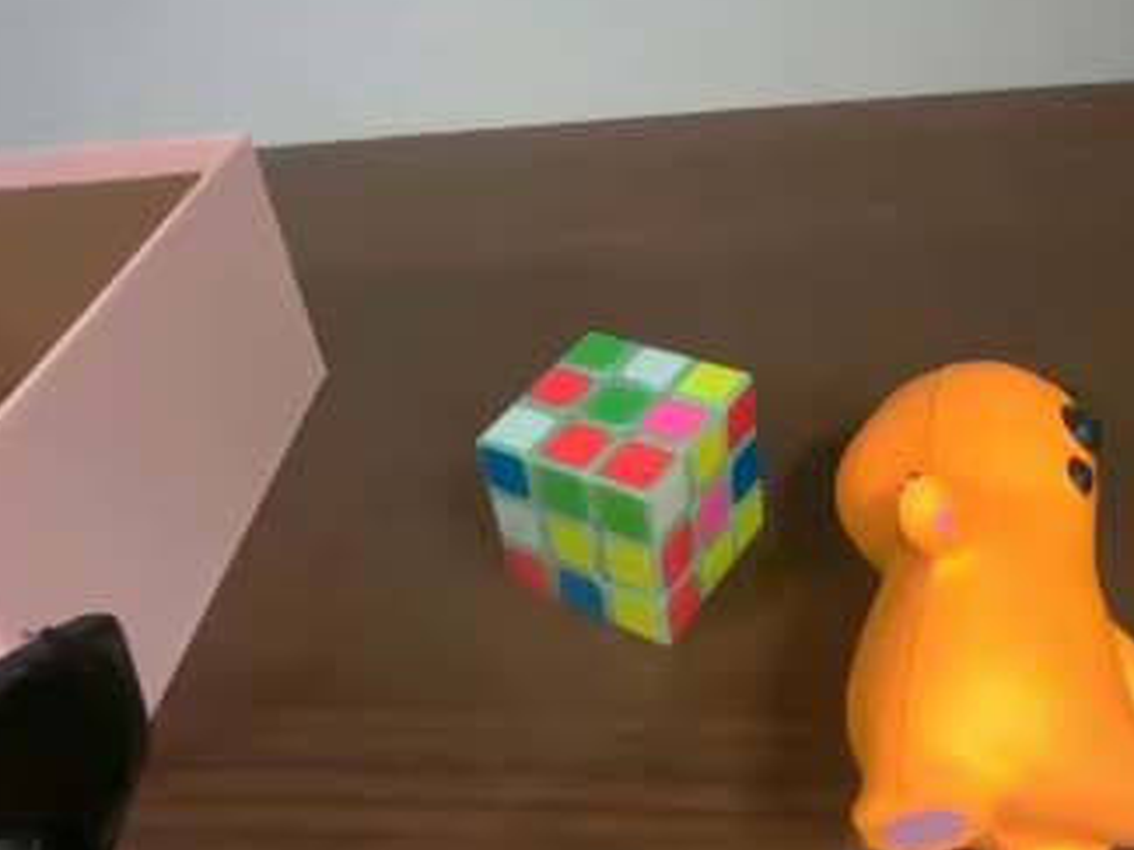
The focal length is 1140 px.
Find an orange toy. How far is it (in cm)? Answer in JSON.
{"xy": [1023, 725], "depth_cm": 22.0}
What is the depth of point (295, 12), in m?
0.608
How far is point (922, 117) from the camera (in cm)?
59.2
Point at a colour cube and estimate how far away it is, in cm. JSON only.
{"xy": [617, 452], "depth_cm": 29.8}
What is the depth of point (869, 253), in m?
0.479
